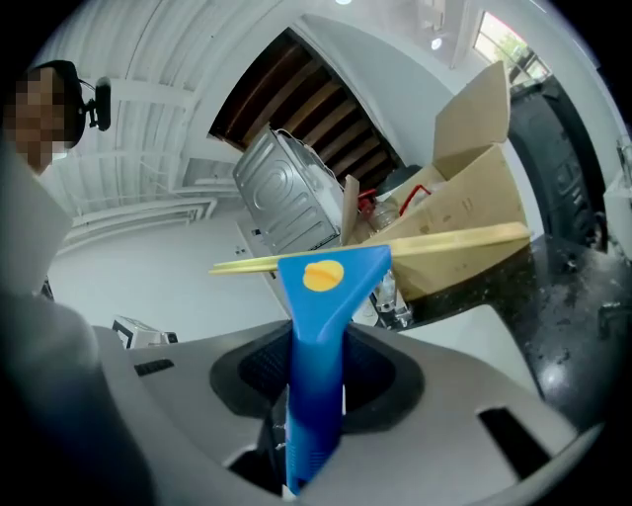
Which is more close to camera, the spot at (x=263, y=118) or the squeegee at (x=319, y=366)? Closer: the squeegee at (x=319, y=366)
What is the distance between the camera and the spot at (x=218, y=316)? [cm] The spot at (x=218, y=316) sits about 165.8 cm away.
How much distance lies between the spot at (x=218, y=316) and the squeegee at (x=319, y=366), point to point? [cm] It comes to 219.7 cm.
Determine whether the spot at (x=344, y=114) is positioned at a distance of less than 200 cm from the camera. Yes.
